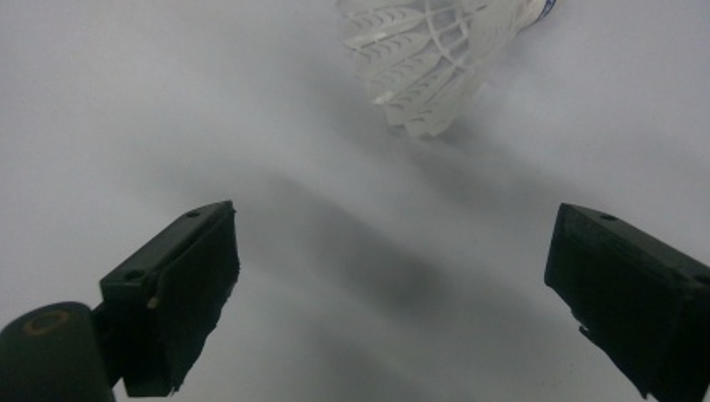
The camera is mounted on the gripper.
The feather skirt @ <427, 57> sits 14.3 centimeters from the camera.
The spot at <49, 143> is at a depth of 13.8 centimeters.
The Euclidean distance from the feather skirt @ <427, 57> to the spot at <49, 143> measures 15.0 centimeters.
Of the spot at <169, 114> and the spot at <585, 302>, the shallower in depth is the spot at <585, 302>.
